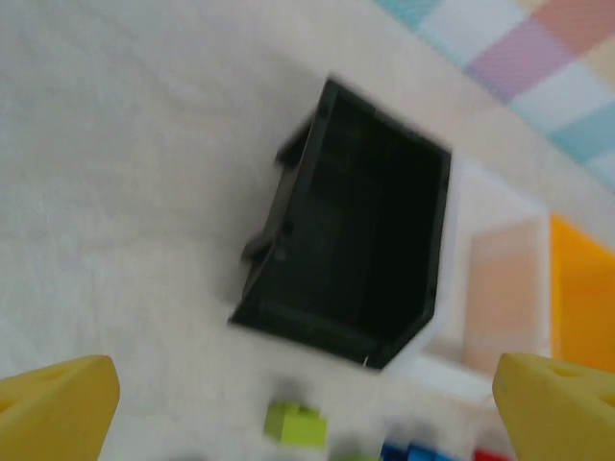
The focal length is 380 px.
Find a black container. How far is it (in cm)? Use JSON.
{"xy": [344, 254], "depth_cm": 32.5}
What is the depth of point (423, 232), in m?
0.282
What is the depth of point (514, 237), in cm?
36.7
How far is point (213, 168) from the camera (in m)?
0.295
